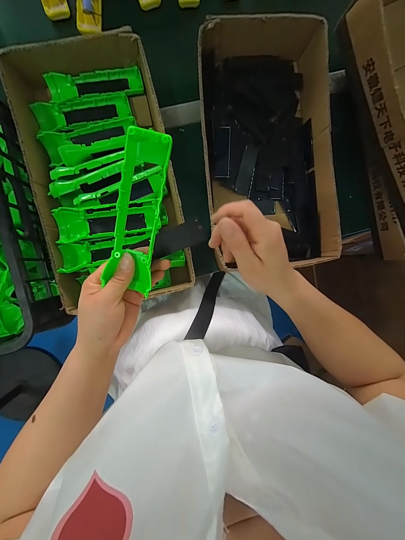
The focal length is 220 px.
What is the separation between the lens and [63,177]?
378 mm

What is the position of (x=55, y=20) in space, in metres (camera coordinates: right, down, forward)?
(-0.285, -0.486, 0.431)

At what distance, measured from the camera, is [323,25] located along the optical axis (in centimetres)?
38.6

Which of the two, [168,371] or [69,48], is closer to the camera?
[168,371]

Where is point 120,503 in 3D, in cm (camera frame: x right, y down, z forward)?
(-5.6, 16.1, 15.2)

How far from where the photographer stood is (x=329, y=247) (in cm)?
41.7

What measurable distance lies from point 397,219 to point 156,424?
51.8 centimetres

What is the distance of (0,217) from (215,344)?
33.7 centimetres

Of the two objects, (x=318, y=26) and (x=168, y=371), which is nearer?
(x=168, y=371)

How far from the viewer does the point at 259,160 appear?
1.464ft

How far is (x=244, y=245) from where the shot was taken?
0.733 ft

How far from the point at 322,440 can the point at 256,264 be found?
15.5cm

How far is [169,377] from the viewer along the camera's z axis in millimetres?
216

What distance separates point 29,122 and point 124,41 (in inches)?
8.21

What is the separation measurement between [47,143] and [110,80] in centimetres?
16.8

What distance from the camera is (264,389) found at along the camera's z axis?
0.22 meters

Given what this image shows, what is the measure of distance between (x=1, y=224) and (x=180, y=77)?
45.2 centimetres

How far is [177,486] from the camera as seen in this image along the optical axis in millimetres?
157

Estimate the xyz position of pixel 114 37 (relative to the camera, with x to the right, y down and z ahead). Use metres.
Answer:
(-0.141, -0.376, 0.358)

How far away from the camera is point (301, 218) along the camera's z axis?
0.45 meters

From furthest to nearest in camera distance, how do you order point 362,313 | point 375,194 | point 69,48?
point 362,313 > point 375,194 > point 69,48

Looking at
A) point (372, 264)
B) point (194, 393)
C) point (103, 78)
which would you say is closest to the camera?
point (194, 393)

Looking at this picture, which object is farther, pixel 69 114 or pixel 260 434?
pixel 69 114
